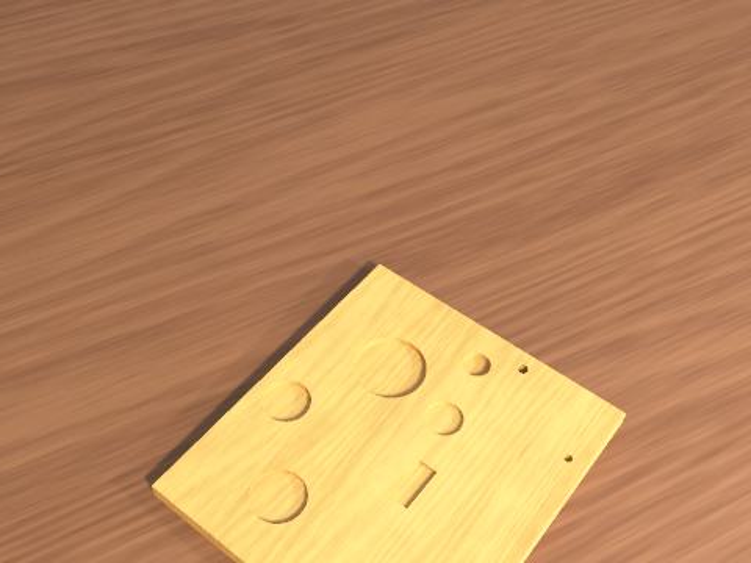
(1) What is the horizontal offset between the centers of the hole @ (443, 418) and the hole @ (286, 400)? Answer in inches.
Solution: 4
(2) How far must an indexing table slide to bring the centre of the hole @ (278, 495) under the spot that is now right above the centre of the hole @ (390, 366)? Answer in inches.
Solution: 4
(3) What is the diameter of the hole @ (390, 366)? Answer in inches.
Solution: 2
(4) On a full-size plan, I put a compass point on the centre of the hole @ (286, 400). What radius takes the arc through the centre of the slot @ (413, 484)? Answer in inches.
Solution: 4
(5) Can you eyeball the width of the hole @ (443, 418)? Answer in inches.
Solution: 1
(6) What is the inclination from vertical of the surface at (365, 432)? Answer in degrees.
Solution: 90
